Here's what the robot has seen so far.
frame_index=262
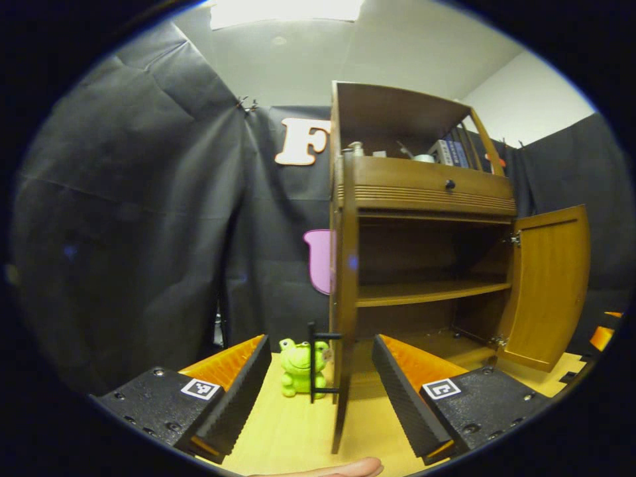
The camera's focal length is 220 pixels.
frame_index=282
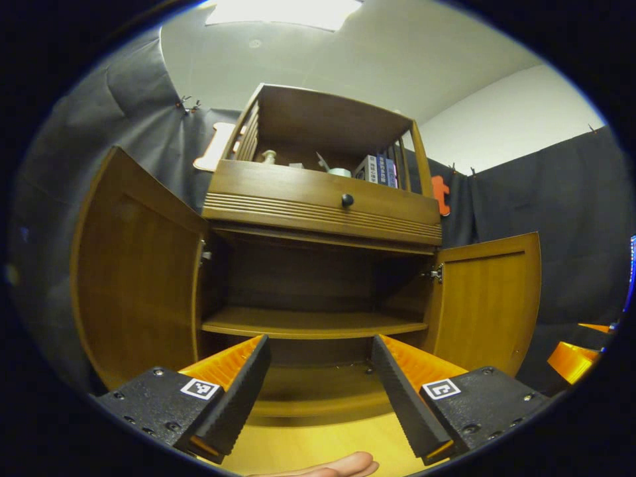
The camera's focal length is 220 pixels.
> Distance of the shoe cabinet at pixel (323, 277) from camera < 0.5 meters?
No
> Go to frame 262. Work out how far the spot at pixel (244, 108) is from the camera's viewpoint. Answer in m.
0.743 meters
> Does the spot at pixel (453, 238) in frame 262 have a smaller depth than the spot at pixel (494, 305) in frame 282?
No
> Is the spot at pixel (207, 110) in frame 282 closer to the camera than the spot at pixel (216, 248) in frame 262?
No
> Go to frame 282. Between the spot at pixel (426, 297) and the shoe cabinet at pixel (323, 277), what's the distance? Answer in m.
0.324 meters
